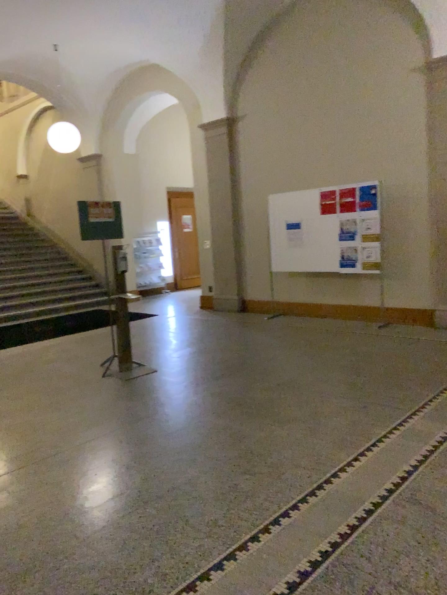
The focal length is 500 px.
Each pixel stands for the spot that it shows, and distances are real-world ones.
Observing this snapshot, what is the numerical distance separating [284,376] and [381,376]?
0.87 metres

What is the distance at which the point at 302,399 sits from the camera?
4.01 metres

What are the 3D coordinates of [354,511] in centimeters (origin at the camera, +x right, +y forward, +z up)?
(64, 241, -107)

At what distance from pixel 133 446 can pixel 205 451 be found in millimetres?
504

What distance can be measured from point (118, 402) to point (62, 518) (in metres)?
1.74

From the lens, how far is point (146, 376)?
16.1 feet

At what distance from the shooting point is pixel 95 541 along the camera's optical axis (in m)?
2.30

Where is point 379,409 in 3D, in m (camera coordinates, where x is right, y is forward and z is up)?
(1.16, 3.66, -0.87)

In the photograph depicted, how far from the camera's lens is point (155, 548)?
2217 millimetres

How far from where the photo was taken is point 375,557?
2074 mm

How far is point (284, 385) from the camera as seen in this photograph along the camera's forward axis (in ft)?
14.4

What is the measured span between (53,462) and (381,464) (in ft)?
6.58

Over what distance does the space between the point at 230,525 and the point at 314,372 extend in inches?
99.8

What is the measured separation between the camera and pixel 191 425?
3.63 metres

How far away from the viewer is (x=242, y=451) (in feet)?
10.3

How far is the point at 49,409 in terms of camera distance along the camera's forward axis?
13.7 ft

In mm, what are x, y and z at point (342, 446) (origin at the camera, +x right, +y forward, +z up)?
(749, 3107, -973)
